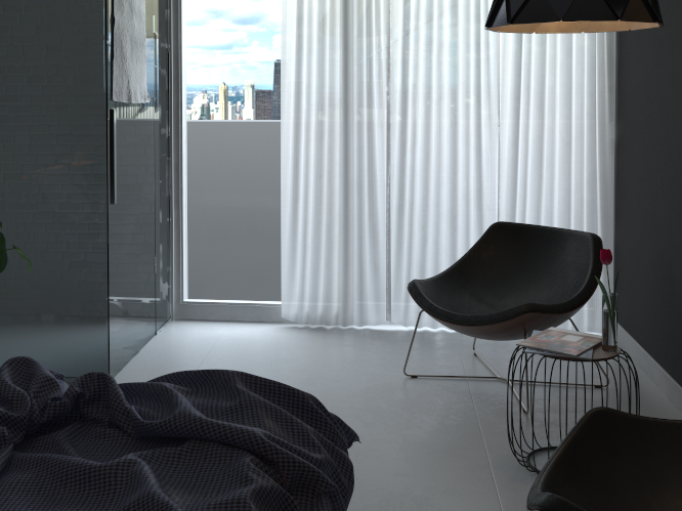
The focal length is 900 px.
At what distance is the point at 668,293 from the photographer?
4173 mm

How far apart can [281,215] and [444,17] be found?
1.45m

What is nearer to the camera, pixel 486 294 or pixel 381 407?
pixel 381 407

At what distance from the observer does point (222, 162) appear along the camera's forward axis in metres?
5.30

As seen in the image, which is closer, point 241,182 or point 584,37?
point 584,37

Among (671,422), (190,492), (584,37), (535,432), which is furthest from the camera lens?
(584,37)

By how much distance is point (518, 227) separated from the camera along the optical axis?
15.2 feet

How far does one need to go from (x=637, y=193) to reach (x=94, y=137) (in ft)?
8.78

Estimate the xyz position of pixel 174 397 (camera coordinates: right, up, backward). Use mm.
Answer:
(-388, -328, -2142)

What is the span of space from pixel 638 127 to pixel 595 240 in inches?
27.9

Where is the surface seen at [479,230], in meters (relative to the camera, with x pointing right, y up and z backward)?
(0.77, 0.14, -5.12)

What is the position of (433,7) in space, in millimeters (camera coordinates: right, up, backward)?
(520, 1376, -4954)

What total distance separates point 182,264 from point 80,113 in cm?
153

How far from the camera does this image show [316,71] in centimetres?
507

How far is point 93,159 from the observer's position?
160 inches

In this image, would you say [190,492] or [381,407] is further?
[381,407]

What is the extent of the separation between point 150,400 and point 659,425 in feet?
4.55

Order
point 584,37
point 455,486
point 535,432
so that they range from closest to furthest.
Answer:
1. point 455,486
2. point 535,432
3. point 584,37

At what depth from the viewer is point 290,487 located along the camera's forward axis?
1960mm

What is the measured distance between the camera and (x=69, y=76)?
13.1ft

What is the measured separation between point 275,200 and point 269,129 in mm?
418

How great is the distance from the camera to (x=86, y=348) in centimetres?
422

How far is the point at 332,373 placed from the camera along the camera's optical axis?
446cm
